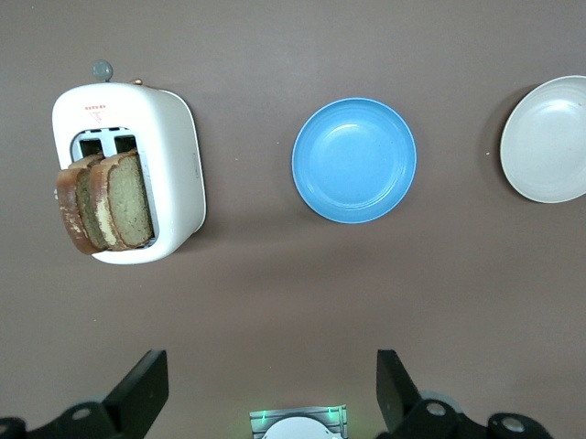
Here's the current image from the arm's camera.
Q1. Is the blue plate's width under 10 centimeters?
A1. nope

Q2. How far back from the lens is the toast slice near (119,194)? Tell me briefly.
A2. About 39.1 centimeters.

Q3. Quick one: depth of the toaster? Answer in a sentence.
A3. The depth is 40.9 centimeters.

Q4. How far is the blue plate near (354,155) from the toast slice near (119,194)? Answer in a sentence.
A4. My estimate is 35.5 centimeters.

